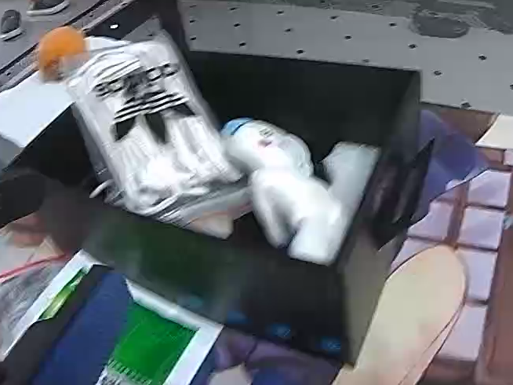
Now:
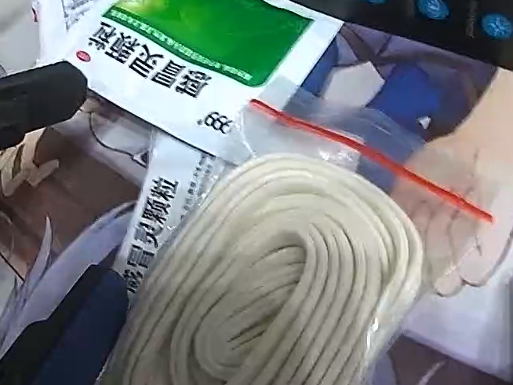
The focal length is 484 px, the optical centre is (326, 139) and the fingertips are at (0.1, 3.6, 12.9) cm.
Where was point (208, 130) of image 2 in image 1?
out of view
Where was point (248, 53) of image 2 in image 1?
[148, 360]
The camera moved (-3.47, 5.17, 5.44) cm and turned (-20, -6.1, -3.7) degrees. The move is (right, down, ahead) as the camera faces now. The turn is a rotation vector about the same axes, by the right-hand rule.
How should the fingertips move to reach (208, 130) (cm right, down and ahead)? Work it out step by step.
Same point in image 1: out of view, so can't triangulate
Estimated depth ≈ 14.5 cm
Right of the camera = (x - centre x) * depth / focal length = (208 - 326) * 14.5 / 484 = -3.5 cm
Down from the camera = (y - centre y) * depth / focal length = (130 - 139) * 14.5 / 484 = -0.3 cm
From the fingertips = (right, down, depth) - fingertips = (-3.5, -0.3, 14.5) - (0.1, 3.6, 12.9) = (-3.6, -3.9, 1.6) cm
Would the fingertips close on that exact spot? no
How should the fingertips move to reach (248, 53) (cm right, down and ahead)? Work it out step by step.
Same point in image 1: (148, 360)
Lens distortion: too large to triangulate
Estimated depth ≈ 16.1 cm
Right of the camera = (x - centre x) * depth / focal length = (248 - 326) * 16.1 / 484 = -2.6 cm
Down from the camera = (y - centre y) * depth / focal length = (53 - 139) * 16.1 / 484 = -2.9 cm
From the fingertips = (right, down, depth) - fingertips = (-2.6, -2.9, 16.1) - (0.1, 3.6, 12.9) = (-2.7, -6.5, 3.2) cm
Would the fingertips close on that exact spot? no
